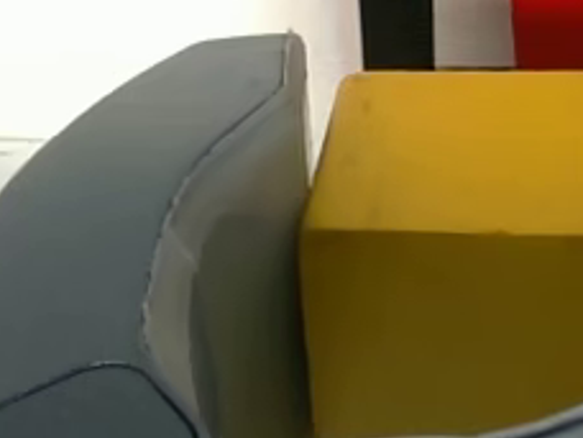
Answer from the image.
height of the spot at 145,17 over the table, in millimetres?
0 mm
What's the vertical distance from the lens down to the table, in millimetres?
224 mm
